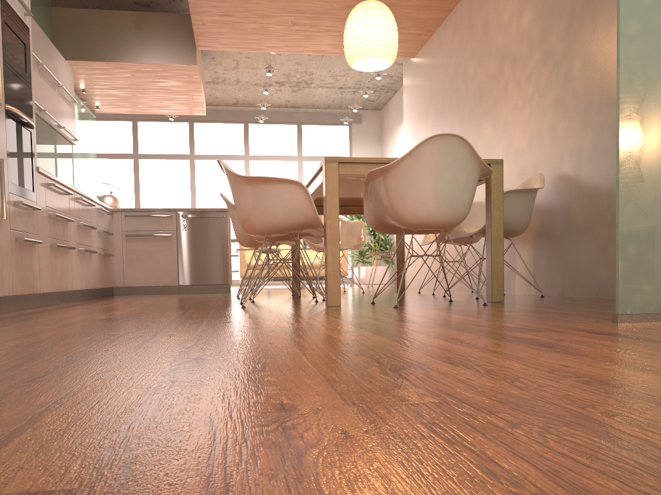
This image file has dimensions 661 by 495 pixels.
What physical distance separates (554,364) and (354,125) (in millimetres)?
11066

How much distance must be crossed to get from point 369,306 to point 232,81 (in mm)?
7716

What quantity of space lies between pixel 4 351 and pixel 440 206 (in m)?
2.17

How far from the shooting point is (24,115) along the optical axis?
11.5ft

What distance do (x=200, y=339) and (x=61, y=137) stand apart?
483cm

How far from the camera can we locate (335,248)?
3.23 m

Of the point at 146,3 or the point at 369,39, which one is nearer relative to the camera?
the point at 369,39

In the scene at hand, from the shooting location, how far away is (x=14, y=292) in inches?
129

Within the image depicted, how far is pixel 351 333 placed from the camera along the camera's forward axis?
173 centimetres

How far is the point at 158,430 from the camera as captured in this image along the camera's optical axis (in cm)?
65

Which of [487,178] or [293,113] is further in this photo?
[293,113]

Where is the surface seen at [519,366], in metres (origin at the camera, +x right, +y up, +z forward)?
(0.34, -0.22, 1.06)

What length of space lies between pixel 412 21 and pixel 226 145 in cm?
577

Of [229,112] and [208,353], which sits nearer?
[208,353]

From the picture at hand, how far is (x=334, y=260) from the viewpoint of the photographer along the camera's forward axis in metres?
3.22

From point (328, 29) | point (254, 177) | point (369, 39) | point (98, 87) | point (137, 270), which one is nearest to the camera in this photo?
point (254, 177)

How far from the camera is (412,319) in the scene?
2196 mm

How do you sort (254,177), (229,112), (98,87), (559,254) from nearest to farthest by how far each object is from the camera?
(254,177), (559,254), (98,87), (229,112)

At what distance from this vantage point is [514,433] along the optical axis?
611mm

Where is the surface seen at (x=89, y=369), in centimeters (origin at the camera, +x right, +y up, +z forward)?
(-46, -23, 111)

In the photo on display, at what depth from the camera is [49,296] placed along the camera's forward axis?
395 cm

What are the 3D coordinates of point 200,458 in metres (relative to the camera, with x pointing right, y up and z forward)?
(-0.12, -0.20, 0.54)

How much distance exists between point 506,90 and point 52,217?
11.8 feet
